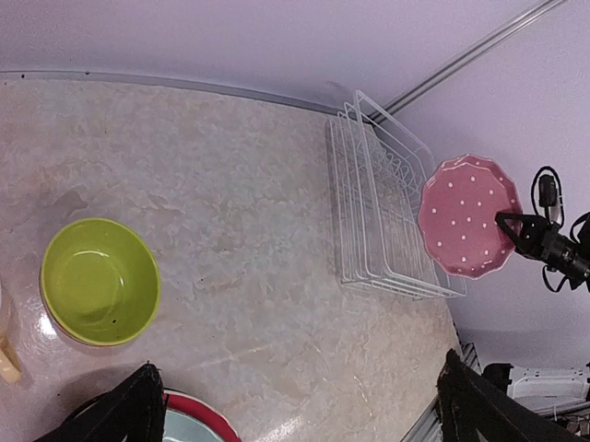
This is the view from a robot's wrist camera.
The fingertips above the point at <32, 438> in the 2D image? Yes
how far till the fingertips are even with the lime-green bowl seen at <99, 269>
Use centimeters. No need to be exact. Roughly 17 centimeters
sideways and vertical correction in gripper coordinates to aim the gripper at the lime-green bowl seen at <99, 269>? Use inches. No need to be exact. Left by 8 inches / down by 3 inches
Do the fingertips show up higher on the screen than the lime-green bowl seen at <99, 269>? No
